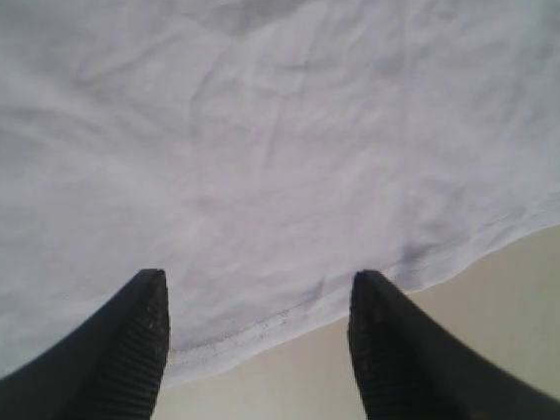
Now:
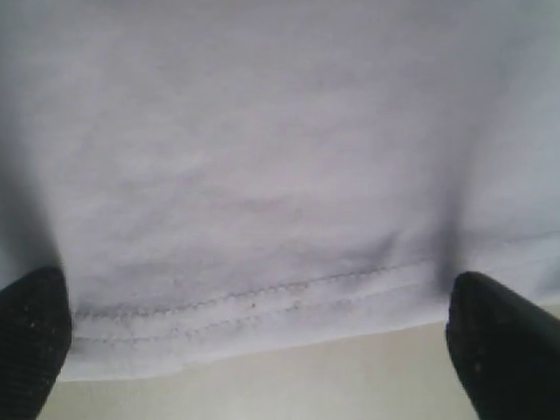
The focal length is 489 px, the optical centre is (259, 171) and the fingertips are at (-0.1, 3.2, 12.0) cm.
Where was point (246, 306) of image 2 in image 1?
[263, 326]
